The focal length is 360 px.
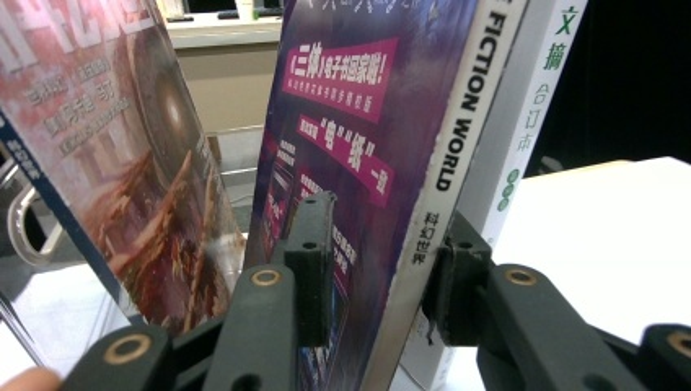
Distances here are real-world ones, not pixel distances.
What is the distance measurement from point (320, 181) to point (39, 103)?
0.091m

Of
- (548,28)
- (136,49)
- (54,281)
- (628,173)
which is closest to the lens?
(548,28)

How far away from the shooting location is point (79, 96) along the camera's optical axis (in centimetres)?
12.9

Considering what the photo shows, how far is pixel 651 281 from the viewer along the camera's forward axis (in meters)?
0.310

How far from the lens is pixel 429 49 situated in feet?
0.226

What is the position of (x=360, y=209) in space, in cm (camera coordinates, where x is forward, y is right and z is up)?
(9.0, 0.4, -0.3)

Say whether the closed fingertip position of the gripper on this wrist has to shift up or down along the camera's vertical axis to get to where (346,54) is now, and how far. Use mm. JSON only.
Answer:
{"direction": "up", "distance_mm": 53}

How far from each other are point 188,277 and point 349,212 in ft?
0.444

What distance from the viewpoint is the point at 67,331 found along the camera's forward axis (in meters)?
0.221

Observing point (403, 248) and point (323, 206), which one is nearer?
point (403, 248)

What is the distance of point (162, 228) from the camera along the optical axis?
173mm

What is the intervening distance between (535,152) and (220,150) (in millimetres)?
1668

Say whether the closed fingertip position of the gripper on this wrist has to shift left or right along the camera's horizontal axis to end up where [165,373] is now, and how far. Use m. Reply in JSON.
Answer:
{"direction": "left", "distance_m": 0.037}

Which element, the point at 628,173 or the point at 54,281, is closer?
the point at 54,281

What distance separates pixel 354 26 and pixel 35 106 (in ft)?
0.329

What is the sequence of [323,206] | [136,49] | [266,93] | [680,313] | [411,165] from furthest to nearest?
[266,93], [680,313], [136,49], [323,206], [411,165]

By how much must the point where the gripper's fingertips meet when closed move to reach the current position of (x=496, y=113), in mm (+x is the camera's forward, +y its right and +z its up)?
(27, 51, 41)

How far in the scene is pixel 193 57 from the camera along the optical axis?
127.8 cm

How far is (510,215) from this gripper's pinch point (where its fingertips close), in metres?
0.333

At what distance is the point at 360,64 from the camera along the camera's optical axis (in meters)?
0.097

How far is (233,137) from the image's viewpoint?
228.2cm

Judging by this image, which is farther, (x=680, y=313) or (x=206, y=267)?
(x=680, y=313)

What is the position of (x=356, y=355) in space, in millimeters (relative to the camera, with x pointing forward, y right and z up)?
(87, 3, -39)

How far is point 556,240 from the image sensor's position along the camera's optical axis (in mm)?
358

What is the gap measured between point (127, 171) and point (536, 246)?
0.352 m

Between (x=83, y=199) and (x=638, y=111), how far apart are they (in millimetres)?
1441

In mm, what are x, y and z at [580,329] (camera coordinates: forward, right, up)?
(57, 38, -22)
